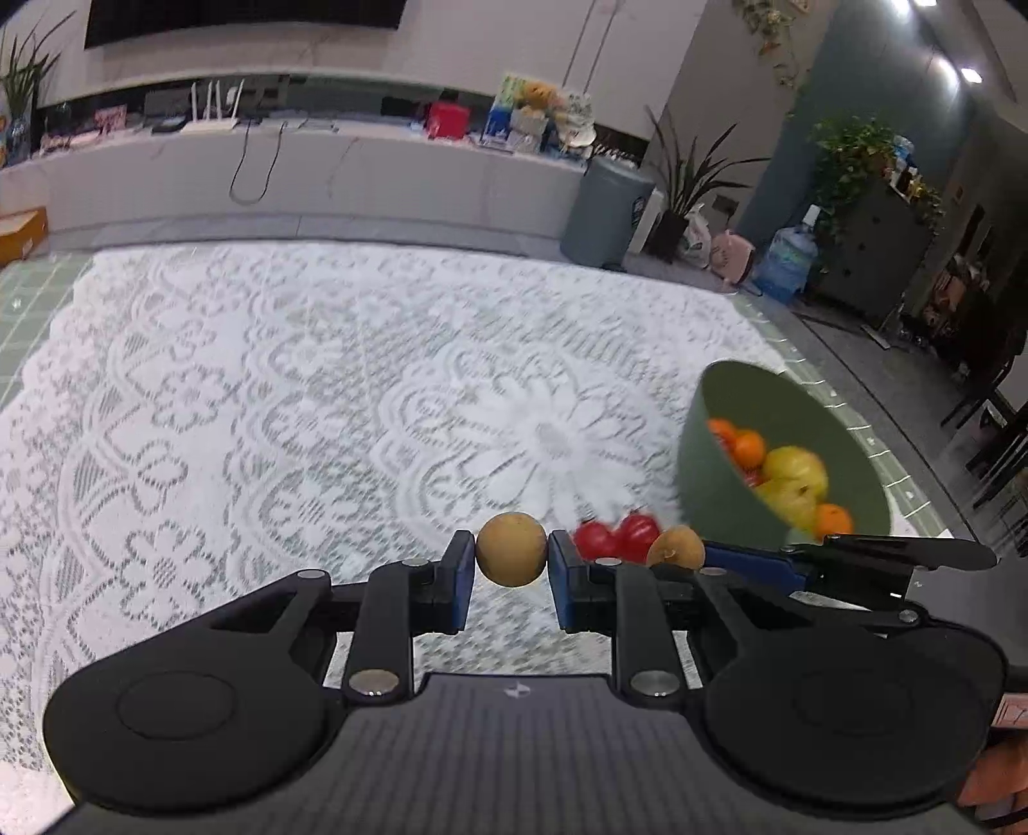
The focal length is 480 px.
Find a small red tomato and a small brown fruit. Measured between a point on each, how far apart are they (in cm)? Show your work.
Small red tomato: pixel (594, 540), depth ≈ 27.6 cm
Small brown fruit: pixel (512, 540), depth ≈ 14.9 cm
Difference in the image plane ≈ 5.7 cm
Depth difference = 27.6 - 14.9 = 12.7 cm
Total distance = √(difference in the image plane² + depth difference²) = √(5.7² + 12.7²) = 13.9 cm
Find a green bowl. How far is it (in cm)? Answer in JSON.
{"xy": [723, 509], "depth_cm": 28.4}
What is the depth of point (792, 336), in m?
1.968
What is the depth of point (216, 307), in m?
0.366
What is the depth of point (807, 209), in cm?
226.8
